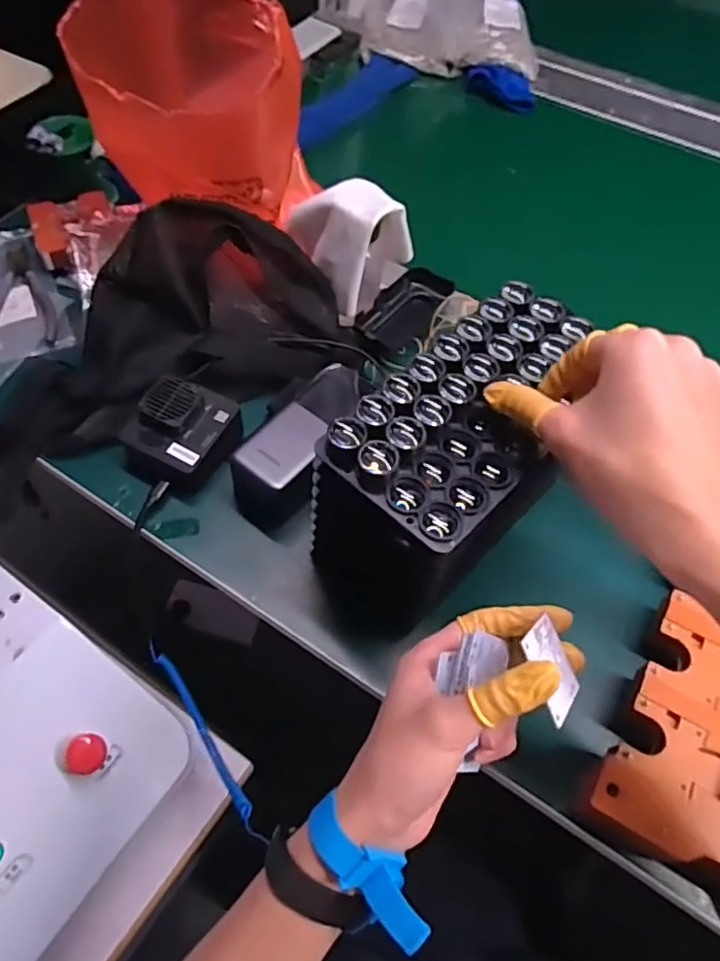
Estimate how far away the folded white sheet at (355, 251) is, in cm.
56.4
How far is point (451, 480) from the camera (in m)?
0.392
